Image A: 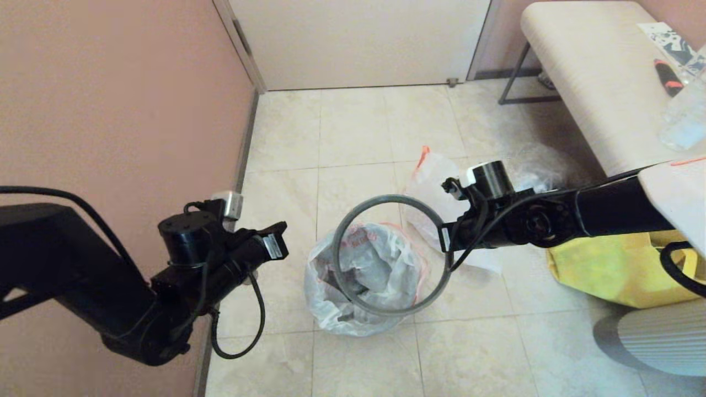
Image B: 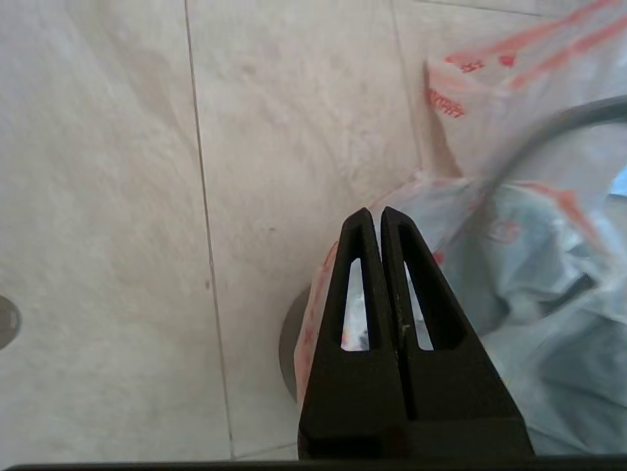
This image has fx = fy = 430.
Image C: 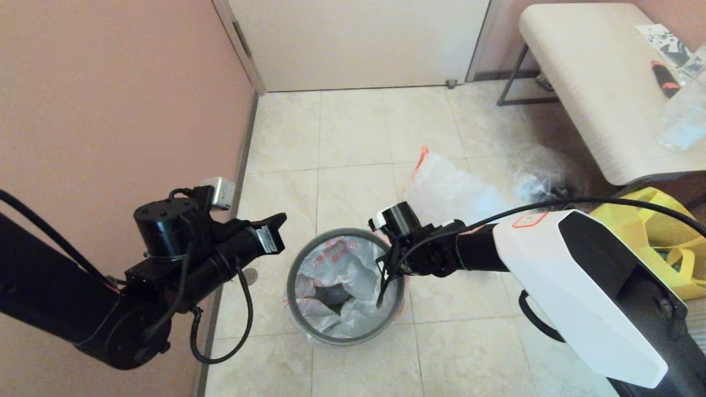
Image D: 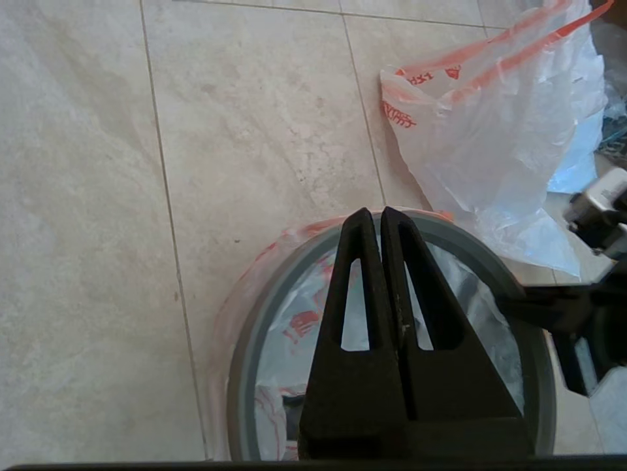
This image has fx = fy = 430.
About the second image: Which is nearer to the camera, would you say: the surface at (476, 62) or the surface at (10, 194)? The surface at (10, 194)
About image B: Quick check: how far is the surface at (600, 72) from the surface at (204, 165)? About 430 mm
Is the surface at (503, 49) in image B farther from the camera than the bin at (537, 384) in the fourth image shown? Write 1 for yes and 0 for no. 1
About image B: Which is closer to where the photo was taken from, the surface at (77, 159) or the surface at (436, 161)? The surface at (77, 159)
